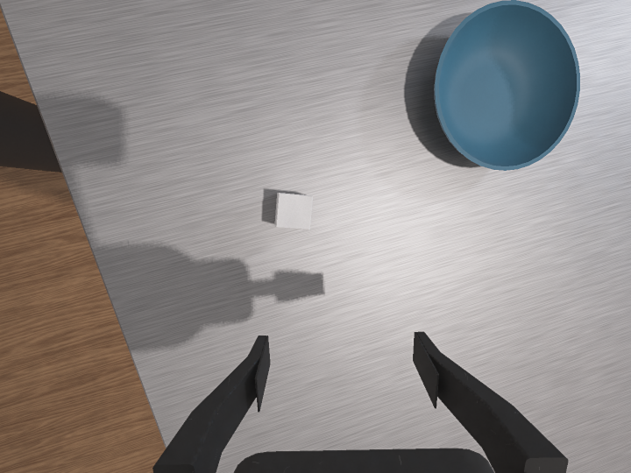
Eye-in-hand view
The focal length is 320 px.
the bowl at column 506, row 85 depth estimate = 252 mm
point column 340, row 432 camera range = 275 mm
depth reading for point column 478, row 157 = 242 mm
